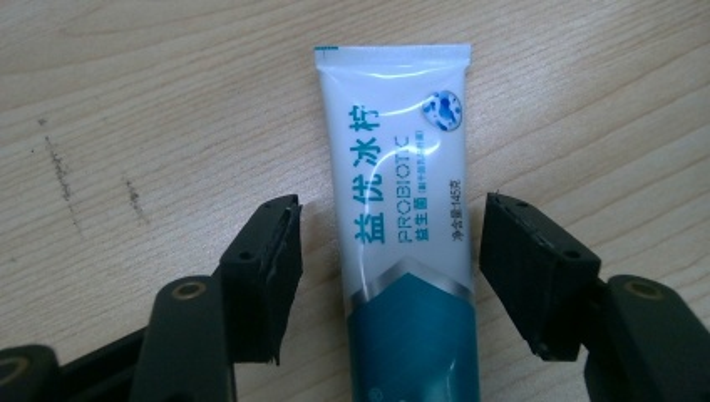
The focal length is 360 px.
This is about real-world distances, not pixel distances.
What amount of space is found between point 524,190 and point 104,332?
0.14m

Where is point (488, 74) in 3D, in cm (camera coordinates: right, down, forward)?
(4.2, -4.0, 11.5)

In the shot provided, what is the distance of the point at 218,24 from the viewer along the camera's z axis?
121 mm

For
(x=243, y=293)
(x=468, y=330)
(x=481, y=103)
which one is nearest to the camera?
(x=243, y=293)

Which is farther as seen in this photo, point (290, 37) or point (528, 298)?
point (290, 37)

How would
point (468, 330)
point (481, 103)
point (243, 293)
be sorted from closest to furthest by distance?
point (243, 293), point (468, 330), point (481, 103)

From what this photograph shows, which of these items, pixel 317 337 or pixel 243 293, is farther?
pixel 317 337

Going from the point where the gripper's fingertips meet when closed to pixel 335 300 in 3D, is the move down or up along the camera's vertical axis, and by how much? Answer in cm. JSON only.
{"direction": "down", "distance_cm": 2.3}

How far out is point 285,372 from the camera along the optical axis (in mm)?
112

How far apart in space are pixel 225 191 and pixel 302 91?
1.61 inches

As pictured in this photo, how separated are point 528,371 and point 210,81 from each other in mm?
135

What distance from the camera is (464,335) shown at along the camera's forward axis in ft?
0.31

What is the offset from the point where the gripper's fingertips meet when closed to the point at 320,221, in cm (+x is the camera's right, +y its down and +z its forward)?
(-2.0, -0.1, 0.1)

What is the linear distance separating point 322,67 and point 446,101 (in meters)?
0.04

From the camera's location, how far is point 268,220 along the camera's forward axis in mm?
81

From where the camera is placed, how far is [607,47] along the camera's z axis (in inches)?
4.47

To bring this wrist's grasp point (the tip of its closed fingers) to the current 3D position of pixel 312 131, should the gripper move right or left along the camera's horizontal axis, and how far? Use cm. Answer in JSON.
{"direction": "left", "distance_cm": 2.3}

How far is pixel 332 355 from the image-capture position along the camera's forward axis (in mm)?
111

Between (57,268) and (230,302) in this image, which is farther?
(57,268)

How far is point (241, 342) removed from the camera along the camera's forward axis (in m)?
0.07

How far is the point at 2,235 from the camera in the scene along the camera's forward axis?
0.12 metres

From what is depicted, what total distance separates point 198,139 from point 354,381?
87 millimetres

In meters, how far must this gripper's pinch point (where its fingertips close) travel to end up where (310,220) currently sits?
0.02

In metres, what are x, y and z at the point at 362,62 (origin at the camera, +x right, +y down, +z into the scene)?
(0.002, -0.040, 0.105)

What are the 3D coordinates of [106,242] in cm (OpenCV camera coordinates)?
(-8.1, 1.3, 11.8)

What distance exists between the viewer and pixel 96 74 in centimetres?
12.2

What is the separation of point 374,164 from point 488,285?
49mm
